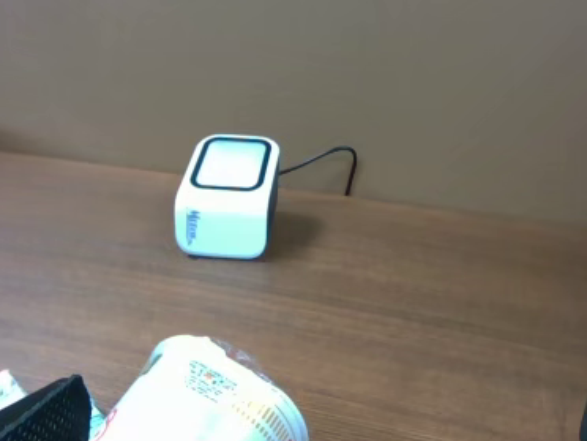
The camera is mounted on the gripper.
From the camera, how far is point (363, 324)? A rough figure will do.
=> 42cm or so.
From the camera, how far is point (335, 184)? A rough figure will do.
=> 65cm or so.
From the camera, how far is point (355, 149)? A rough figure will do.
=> 62cm or so.
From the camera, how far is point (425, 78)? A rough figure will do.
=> 56cm or so.
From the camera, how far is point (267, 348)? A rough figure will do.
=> 39cm or so.
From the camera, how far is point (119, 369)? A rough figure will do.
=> 37cm or so.
